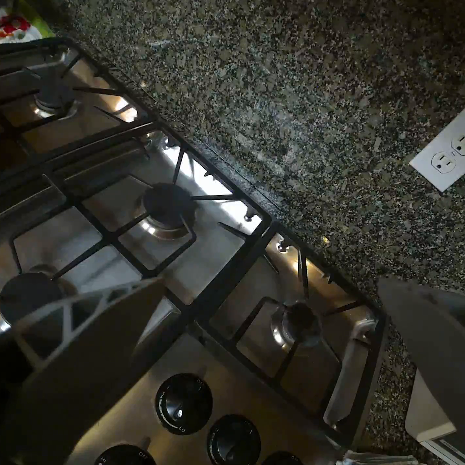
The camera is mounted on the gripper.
In camera coordinates, the black knobs have a depth of 340mm.
The width across one of the black knobs works out to 66mm.
